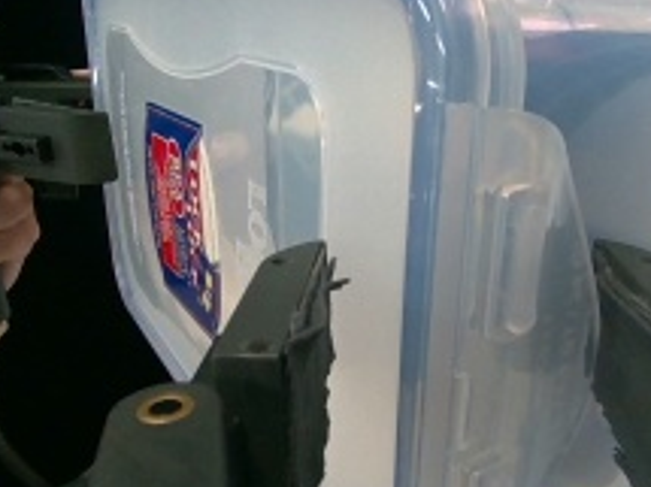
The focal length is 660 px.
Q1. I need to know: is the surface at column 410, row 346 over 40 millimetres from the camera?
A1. yes

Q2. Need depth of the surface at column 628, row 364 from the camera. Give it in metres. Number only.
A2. 0.079

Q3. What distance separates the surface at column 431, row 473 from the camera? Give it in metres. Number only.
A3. 0.090

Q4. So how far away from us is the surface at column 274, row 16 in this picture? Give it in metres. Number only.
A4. 0.119

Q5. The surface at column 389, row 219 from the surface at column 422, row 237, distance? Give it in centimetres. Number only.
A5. 0.9

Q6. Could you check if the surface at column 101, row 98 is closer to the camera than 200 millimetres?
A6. no

